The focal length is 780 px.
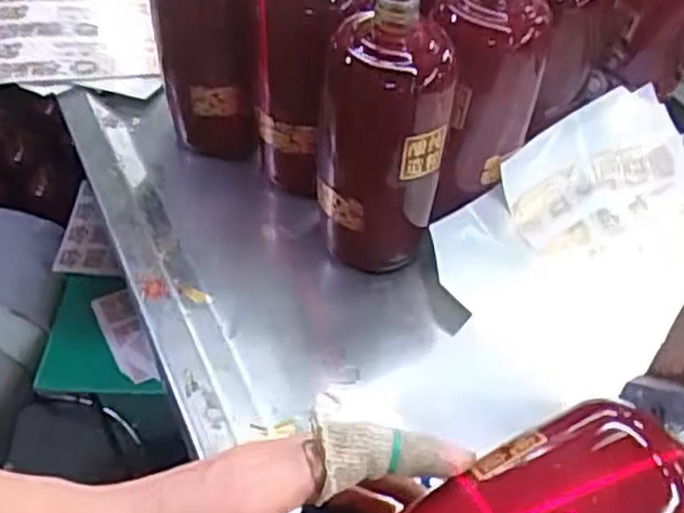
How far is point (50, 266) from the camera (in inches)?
34.74

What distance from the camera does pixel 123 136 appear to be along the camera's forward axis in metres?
0.653

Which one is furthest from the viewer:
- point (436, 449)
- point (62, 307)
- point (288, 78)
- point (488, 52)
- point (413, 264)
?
point (62, 307)

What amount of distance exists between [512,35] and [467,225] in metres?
0.135

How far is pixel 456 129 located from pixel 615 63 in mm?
188

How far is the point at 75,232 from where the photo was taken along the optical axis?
35.64 inches

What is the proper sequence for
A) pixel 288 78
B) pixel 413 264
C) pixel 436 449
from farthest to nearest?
1. pixel 288 78
2. pixel 413 264
3. pixel 436 449

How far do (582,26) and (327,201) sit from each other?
0.239 metres

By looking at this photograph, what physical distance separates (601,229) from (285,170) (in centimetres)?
24.1

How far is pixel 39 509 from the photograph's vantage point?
319 mm

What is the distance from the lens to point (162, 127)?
65.6 centimetres

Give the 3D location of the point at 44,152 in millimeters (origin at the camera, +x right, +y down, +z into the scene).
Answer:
(-460, -162, 1233)

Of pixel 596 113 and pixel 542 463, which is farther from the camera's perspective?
pixel 596 113

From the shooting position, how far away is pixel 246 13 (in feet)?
1.679

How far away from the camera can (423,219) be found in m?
0.534

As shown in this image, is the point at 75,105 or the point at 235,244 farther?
the point at 75,105

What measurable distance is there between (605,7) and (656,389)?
1.045ft

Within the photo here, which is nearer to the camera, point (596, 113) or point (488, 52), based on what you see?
point (488, 52)

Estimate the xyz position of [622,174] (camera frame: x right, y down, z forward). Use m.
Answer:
(0.215, -0.063, 0.591)

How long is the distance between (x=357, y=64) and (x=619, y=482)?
0.893 feet

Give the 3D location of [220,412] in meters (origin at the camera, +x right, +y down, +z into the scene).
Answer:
(-0.073, 0.093, 0.474)

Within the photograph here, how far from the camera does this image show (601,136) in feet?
1.979

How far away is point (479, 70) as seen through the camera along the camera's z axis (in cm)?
51.2
